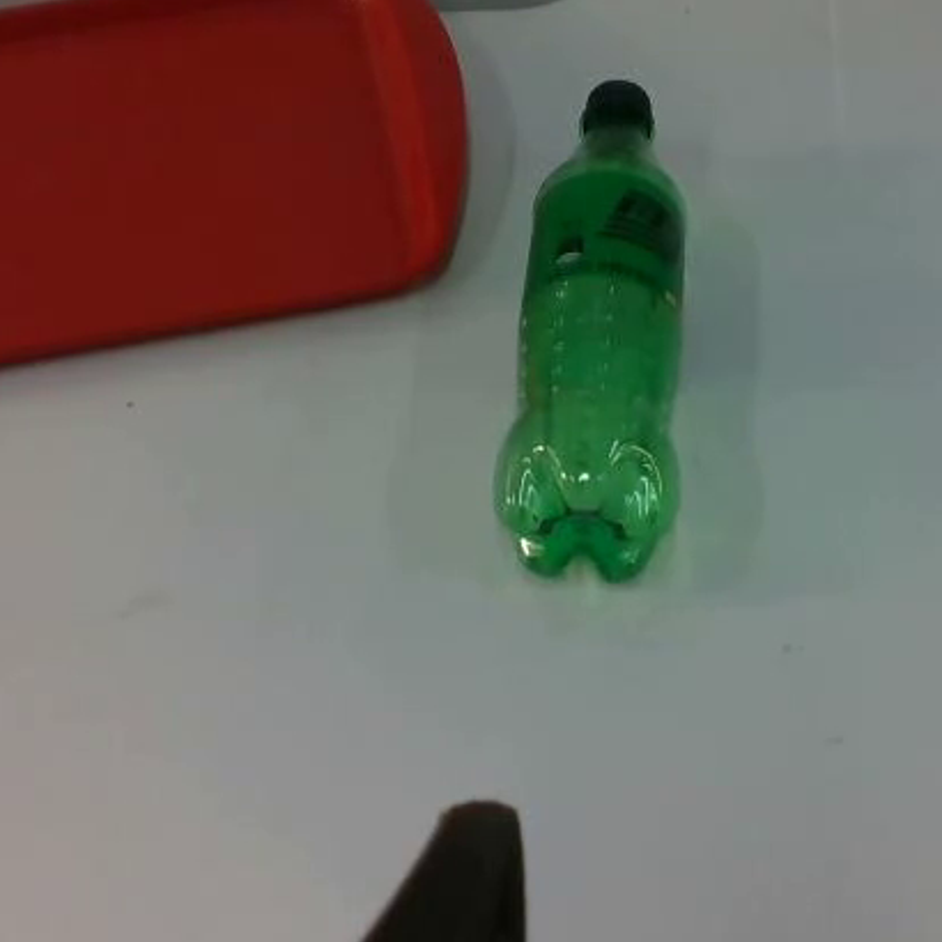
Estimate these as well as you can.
Is a small rightward camera yaw a good way to centre the tray at 201,152? -> No
Scrolling through this picture from its upper end, which of the bottle at 589,462 or the black cap at 619,104 do you come across first? -> The black cap
If the tray at 201,152 were slid sideways to the farther side edge of the photo, which edge would it reach, right or left? -> Right
